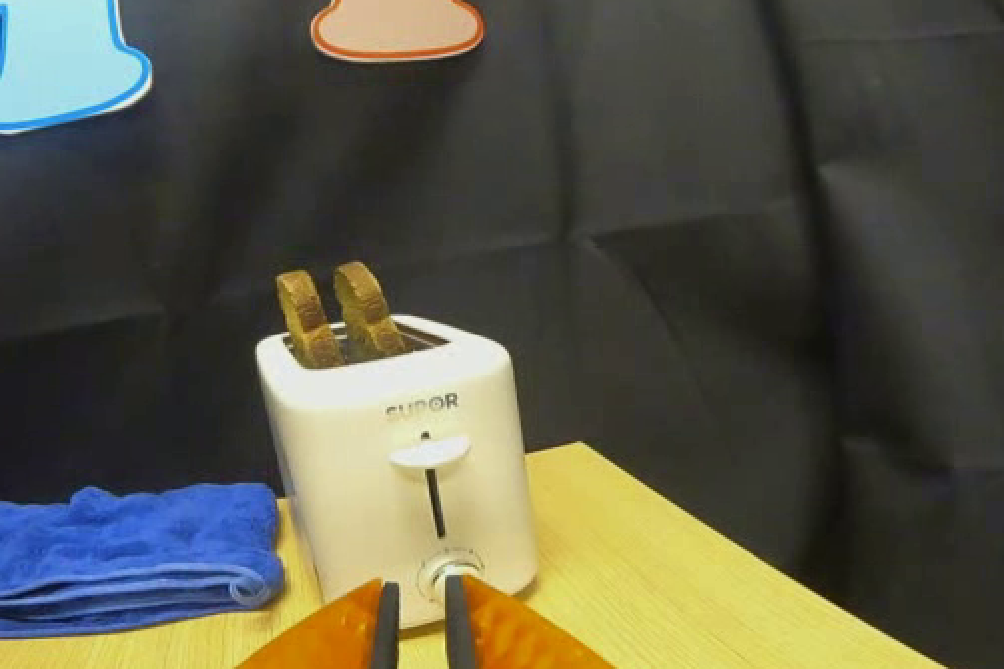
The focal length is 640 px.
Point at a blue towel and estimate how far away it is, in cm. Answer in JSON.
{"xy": [86, 566], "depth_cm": 31.4}
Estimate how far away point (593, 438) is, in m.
0.527
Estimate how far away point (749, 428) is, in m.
0.462
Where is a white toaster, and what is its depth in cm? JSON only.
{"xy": [388, 426], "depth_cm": 26.4}
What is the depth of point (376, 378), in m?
0.273
